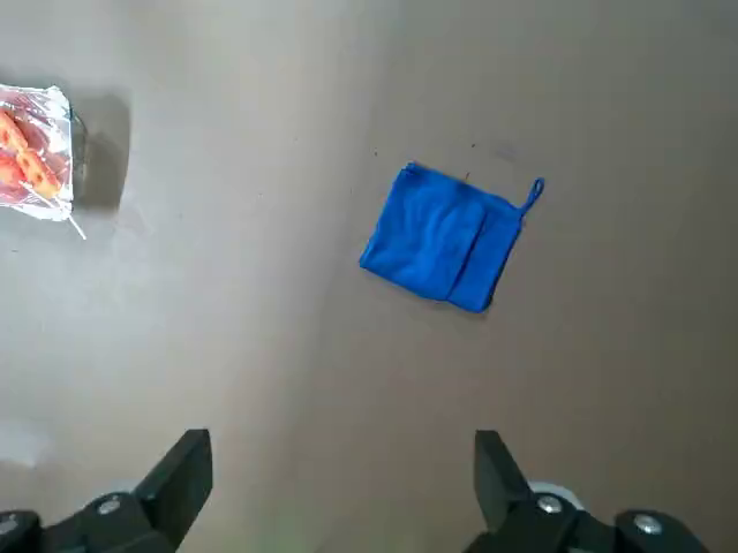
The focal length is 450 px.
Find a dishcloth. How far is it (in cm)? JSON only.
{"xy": [445, 236], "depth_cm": 56.4}
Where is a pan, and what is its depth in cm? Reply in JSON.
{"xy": [35, 150], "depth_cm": 54.5}
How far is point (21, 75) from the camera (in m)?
0.56
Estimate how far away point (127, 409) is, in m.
0.62
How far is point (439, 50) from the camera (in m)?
0.54
